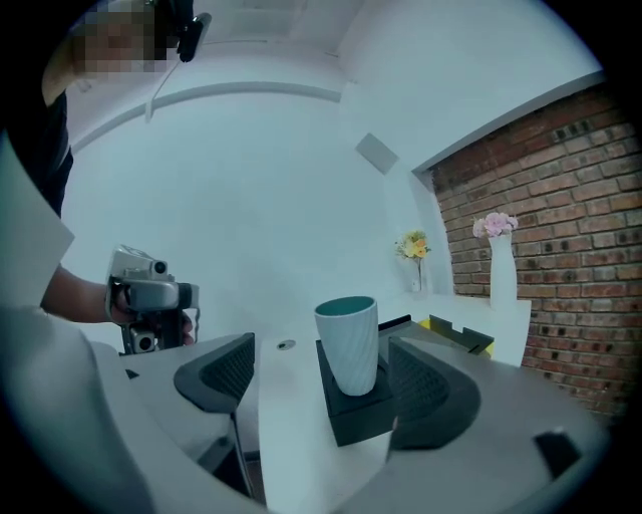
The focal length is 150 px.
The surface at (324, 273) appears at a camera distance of 63 cm.
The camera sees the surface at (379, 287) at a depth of 71 cm.
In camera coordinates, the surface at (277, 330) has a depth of 55 cm.
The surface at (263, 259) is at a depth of 56 cm.
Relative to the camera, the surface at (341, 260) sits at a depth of 66 cm.
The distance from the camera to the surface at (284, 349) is 43 cm.
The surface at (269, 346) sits 46 cm from the camera.
